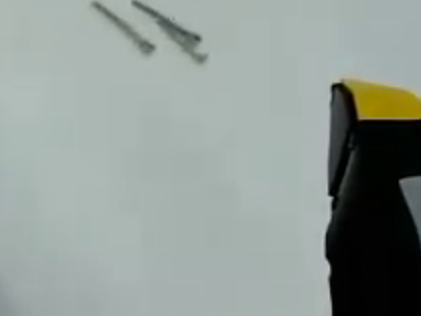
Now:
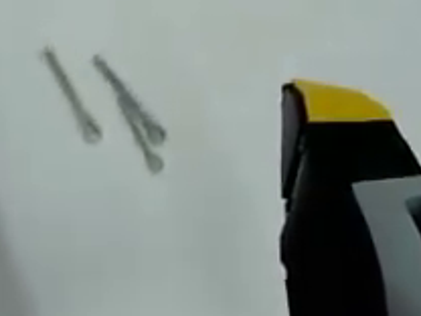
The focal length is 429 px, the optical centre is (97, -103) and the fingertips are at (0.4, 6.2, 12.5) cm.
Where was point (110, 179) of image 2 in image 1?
[171, 76]
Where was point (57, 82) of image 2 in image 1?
[110, 21]
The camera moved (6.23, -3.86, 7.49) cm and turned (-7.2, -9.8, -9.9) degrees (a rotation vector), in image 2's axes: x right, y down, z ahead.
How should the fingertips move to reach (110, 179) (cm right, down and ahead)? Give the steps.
Same point in image 1: (171, 76)
Lens distortion: too large to triangulate
Depth ≈ 15.9 cm
Right of the camera ≈ 0.6 cm
Down from the camera ≈ 12.3 cm
Offset = (right, down, depth) − fingertips = (0.6, 12.3, 15.9) − (0.4, 6.2, 12.5) = (0.2, 6.1, 3.4) cm
Between the fingers? no
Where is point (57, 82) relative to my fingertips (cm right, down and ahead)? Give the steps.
Same point in image 1: (110, 21)
Lens distortion: large, but it has little effect on this depth
With the camera's turn undone = (110, 21) rotated by (7.2, 9.8, 9.9) degrees = (166, -27)
Shift in x = 166 − 57 = 109 px
Pixels from centre = 166 − 97 = 69 px
Depth = (focal length × move right − pixels from centre × move ahead) ÷ shift = (429 × 6.23 − 69 × 7.49) ÷ 109 = (2672.67 − 516.81) ÷ 109 = 2155.86 ÷ 109 = 19.8 cm
Right of the camera ≈ -1.9 cm
Down from the camera ≈ 9.1 cm
Offset = (right, down, depth) − fingertips = (-1.9, 9.1, 19.8) − (0.4, 6.2, 12.5) = (-2.3, 2.9, 7.3) cm
Between the fingers? no
